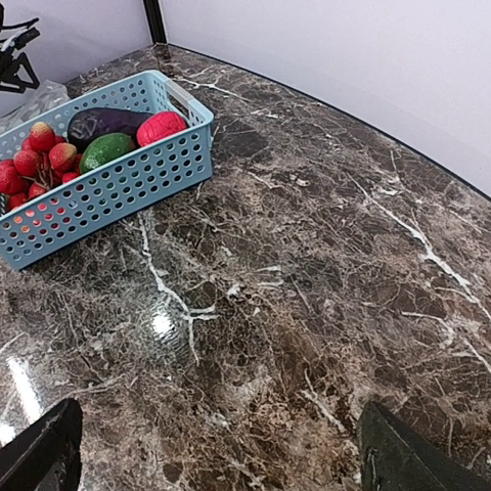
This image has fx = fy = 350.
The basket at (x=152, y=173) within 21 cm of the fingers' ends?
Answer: No.
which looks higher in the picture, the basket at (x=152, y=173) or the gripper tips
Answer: The basket at (x=152, y=173).
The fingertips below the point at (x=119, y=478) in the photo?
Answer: No.
